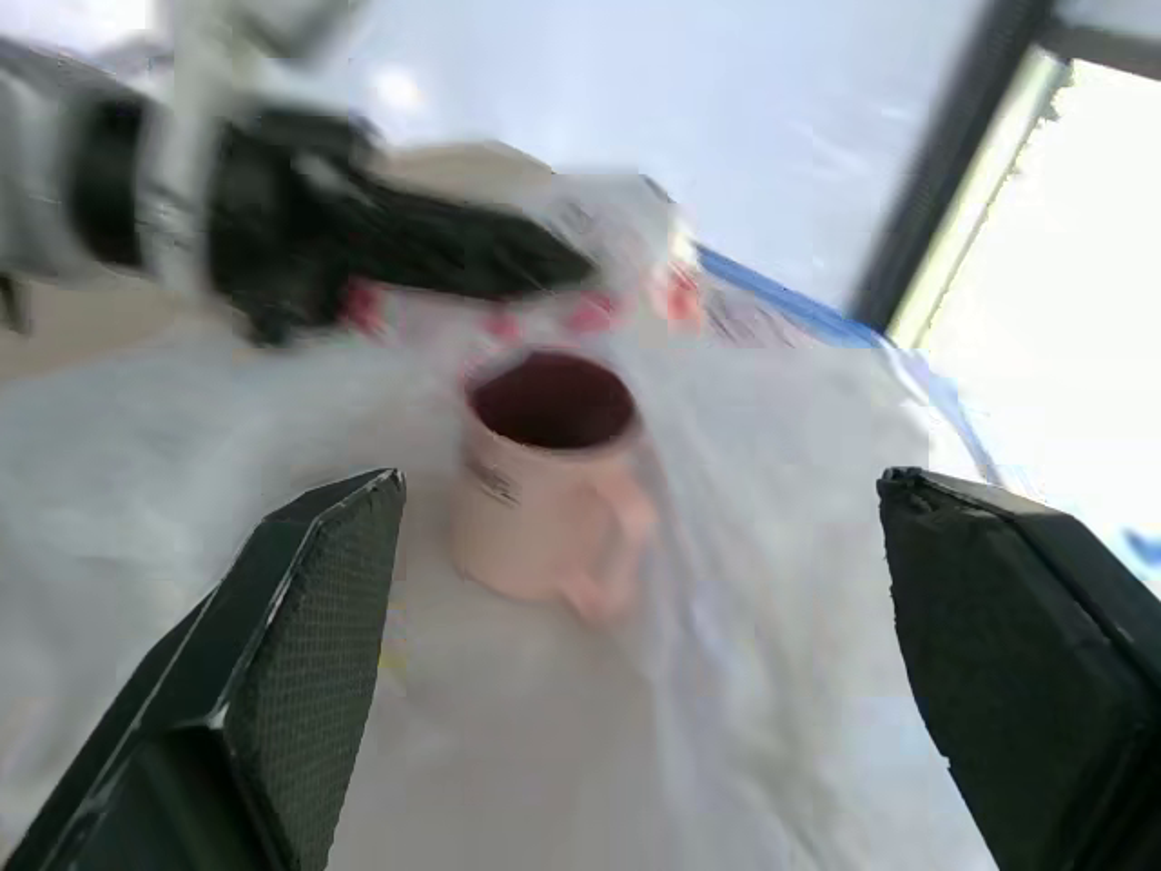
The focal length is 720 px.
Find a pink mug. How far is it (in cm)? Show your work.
Position in the image: (570, 521)
Edge pixels: (462, 473), (647, 495)
Size in the image = √((647 - 462)² + (495 - 473)²) = 186 px
True size ≈ 7.7 cm
Distance from the camera = focal length × true size / size in the image = 720 × 7.7 / 186 = 29.8 cm
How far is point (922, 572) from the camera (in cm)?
8.7
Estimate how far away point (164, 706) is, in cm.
5.8
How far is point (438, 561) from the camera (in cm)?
33.0
